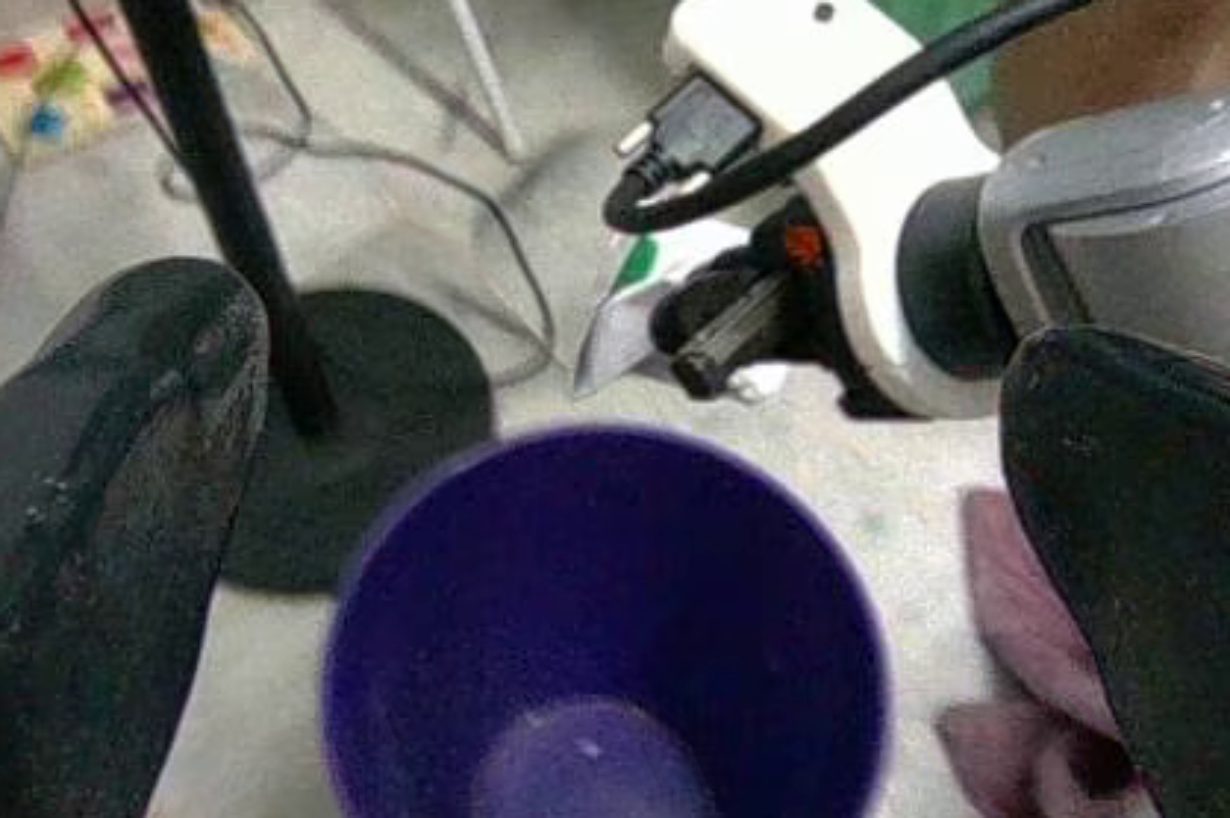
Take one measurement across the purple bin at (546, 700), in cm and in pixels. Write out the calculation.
Physical size ≈ 26.1 cm
Opposite edges: (322, 700), (890, 700)
Apparent size = 890 - 322 = 568 px
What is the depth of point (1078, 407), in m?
0.092
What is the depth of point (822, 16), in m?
0.261
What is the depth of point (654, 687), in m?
0.789
